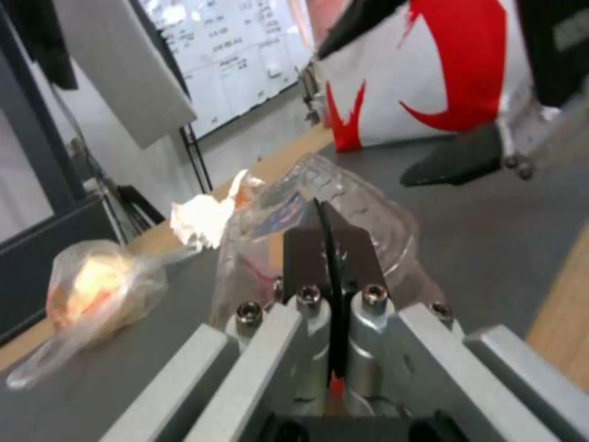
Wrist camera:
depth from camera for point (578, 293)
5.1 in.

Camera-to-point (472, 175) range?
6.5 in.

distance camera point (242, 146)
123.5 in.

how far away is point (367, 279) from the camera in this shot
4.1 in.

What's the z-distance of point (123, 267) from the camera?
11.4 in.

